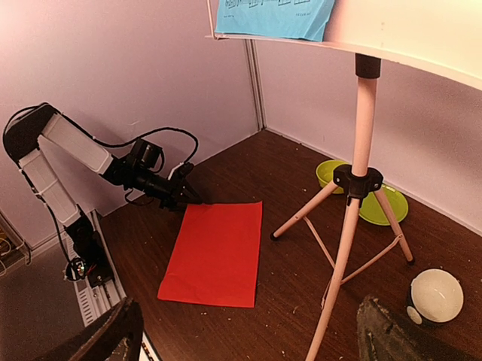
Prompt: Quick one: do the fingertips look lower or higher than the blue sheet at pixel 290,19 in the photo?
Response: The fingertips are lower in the photo.

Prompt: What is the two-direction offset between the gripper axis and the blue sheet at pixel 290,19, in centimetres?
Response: You'd move 3.6 cm right and 13.6 cm up.

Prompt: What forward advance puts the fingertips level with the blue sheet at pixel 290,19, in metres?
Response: Roughly 0.159 m ahead of the tips.

